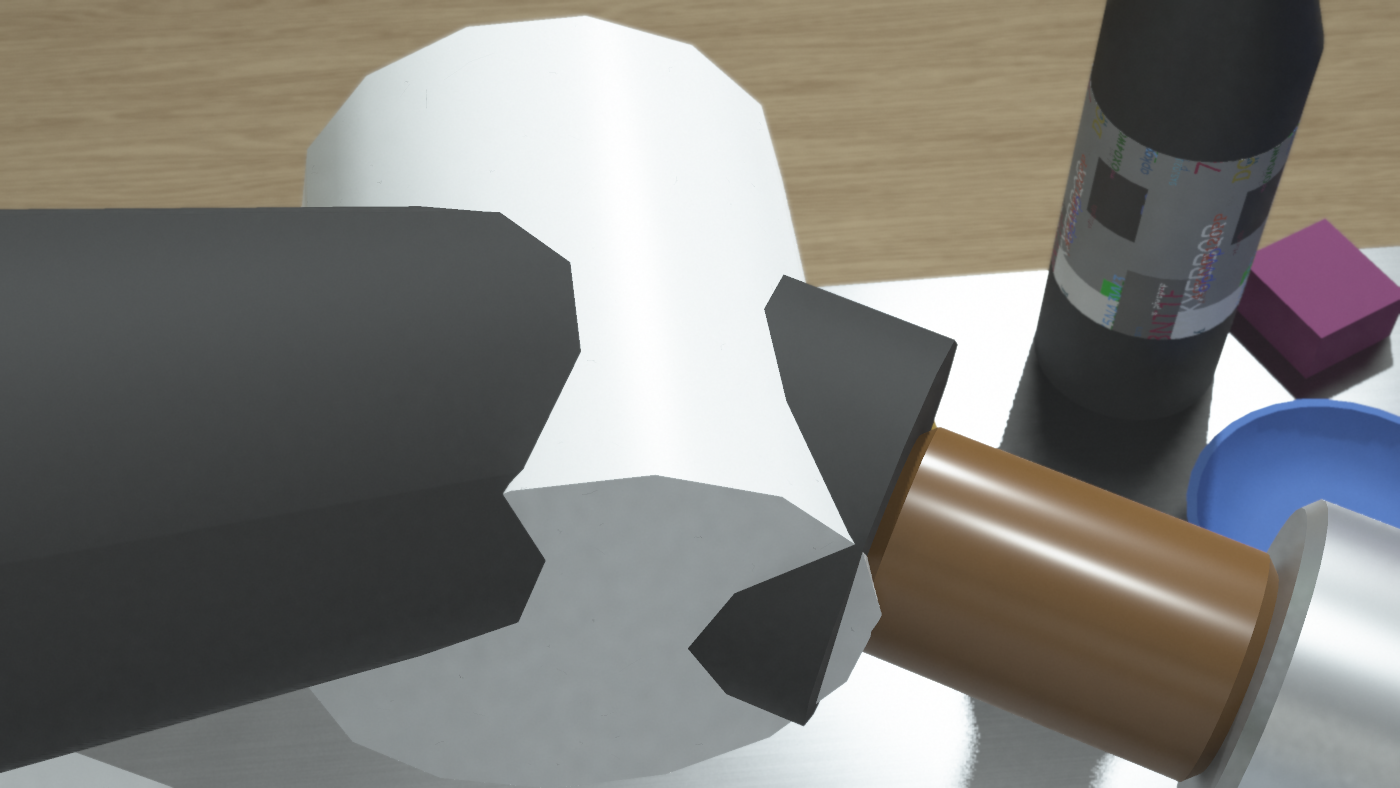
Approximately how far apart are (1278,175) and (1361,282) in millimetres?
98

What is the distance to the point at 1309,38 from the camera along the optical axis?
1.713 feet

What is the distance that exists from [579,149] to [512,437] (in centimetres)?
7.4

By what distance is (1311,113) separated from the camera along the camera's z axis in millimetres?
1757

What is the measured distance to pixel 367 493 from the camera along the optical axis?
30.1 cm

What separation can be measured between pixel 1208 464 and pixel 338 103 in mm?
1287

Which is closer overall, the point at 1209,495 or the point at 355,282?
the point at 355,282

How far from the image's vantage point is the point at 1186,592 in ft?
1.201

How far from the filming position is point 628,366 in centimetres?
34.5

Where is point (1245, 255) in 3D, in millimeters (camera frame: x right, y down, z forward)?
(161, -41, 580)

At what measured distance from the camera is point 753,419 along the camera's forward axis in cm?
35.0

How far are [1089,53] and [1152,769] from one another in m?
1.501

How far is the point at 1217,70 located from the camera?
51.7 centimetres

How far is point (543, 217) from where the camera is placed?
368mm

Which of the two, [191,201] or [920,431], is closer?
[920,431]

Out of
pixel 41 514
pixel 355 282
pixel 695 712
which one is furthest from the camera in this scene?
pixel 695 712

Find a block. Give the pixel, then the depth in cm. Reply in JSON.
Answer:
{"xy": [1318, 298], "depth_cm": 63.5}

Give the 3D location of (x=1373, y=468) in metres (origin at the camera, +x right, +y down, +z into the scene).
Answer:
(0.208, 0.023, 0.608)
